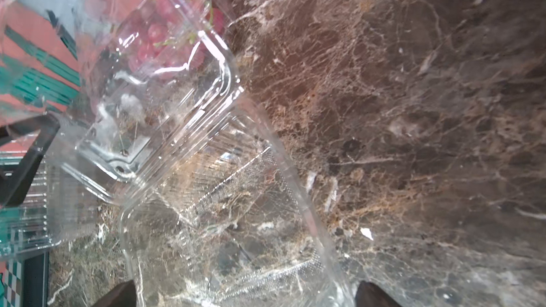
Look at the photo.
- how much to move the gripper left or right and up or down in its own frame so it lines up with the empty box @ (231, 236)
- left 13mm and down 60mm
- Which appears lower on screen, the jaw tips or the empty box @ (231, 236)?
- the jaw tips
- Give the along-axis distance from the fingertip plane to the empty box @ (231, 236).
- 96mm
